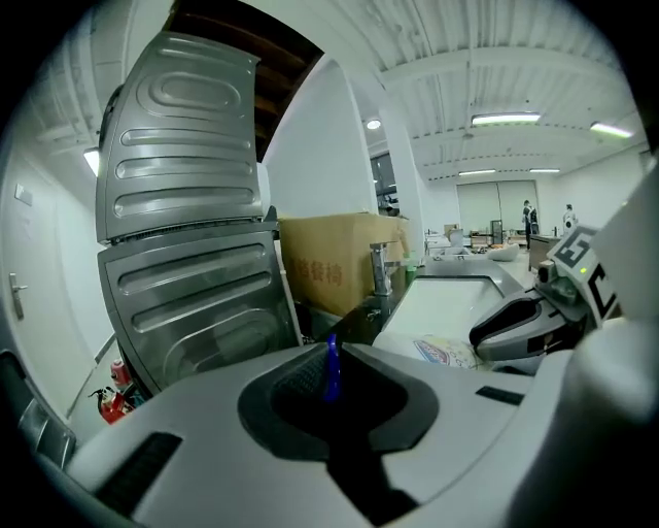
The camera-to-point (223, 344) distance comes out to 36.9 centimetres.
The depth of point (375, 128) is 340.8 centimetres.
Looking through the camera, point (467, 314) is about 31.6 centimetres away.
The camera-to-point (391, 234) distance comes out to 64.4 centimetres.
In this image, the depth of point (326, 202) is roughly 125.2 centimetres.
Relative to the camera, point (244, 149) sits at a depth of 40.1 centimetres.
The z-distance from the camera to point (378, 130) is 350.2 centimetres.
